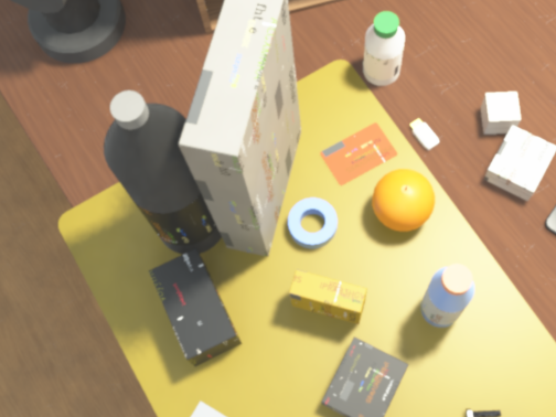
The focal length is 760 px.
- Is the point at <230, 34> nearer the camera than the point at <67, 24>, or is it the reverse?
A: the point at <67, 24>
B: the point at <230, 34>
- B
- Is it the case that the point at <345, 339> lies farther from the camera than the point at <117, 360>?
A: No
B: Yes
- A
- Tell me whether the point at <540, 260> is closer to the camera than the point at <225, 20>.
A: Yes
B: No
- B
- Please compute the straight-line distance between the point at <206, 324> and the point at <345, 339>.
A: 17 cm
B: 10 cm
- A
